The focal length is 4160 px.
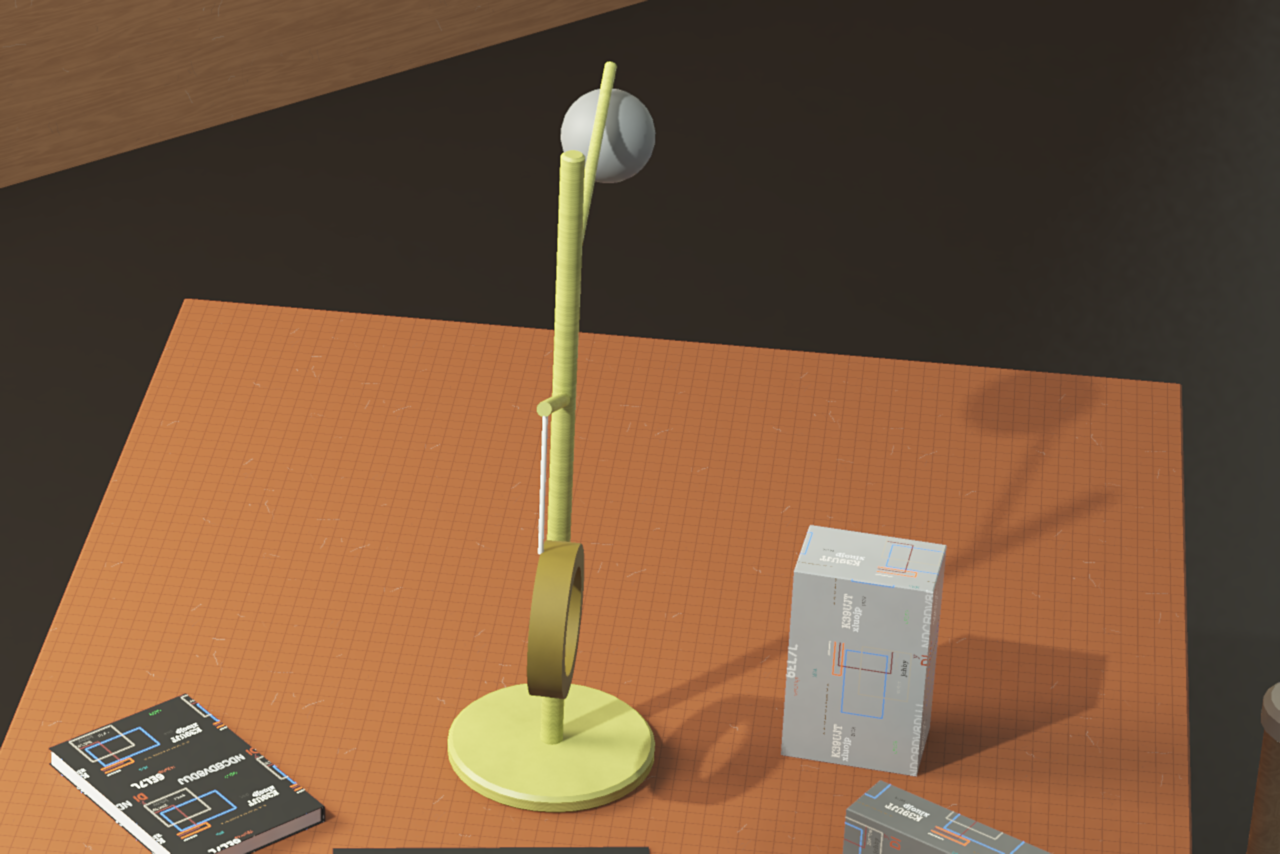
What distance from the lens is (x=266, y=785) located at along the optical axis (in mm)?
2946

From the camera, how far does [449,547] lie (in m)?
3.25

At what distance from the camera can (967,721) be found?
121.11 inches

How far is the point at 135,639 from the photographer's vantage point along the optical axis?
3.12 meters

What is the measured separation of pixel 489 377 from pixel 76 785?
0.66 m

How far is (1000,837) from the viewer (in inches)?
113.60

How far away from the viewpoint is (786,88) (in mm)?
5557

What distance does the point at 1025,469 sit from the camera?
339.2 cm

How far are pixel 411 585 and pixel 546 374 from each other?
347mm

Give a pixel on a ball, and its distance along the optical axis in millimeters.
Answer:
(618, 136), 2914 millimeters

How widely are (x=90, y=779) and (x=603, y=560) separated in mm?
493

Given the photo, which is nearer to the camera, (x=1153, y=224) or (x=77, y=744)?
(x=77, y=744)

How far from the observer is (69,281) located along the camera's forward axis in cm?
501.8

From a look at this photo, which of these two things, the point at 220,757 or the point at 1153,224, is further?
the point at 1153,224

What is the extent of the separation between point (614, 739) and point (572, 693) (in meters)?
0.07

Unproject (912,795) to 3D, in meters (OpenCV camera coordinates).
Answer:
(0.192, 0.259, 2.924)

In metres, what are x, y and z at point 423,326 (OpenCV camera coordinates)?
(-0.185, -0.086, 3.555)

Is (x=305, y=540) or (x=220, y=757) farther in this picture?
(x=305, y=540)
